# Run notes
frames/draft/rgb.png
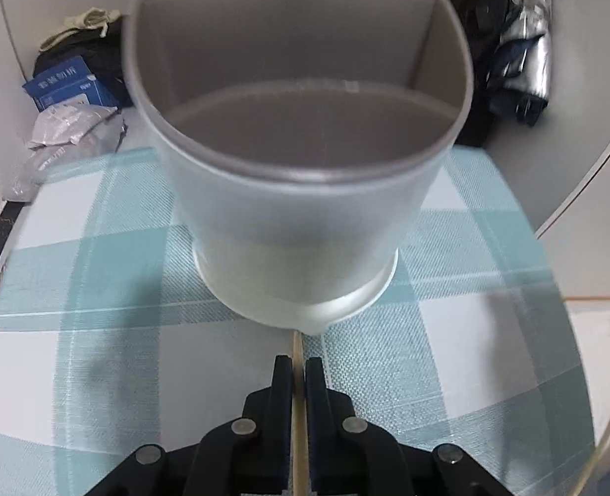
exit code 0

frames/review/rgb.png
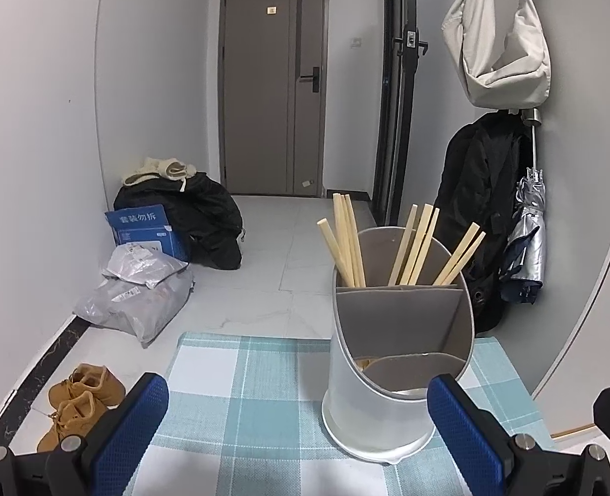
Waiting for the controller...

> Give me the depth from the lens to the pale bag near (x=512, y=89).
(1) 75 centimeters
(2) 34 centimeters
2
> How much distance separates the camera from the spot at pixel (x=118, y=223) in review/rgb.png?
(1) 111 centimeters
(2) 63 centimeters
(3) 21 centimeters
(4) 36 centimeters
1
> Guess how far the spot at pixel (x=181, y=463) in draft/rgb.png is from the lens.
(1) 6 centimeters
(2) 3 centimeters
1
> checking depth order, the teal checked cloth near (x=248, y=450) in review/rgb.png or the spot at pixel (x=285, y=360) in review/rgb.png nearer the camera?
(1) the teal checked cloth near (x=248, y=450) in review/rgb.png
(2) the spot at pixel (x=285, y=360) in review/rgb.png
1
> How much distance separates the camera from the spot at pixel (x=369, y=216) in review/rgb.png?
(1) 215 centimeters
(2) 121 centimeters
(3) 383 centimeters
1
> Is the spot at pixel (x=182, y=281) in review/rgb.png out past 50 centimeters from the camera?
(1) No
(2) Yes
2
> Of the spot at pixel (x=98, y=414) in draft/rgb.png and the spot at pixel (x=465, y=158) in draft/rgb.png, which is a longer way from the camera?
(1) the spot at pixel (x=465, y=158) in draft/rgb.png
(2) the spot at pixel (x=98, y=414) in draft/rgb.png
1
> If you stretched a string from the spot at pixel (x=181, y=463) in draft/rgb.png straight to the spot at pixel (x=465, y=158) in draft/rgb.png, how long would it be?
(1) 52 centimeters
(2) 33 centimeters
2
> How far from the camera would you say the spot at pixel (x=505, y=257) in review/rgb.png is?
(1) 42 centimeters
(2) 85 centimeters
1
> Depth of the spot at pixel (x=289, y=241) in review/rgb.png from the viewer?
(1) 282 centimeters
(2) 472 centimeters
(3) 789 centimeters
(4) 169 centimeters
4
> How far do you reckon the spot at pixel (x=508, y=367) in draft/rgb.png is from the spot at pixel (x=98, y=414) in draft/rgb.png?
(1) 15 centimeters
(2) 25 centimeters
2
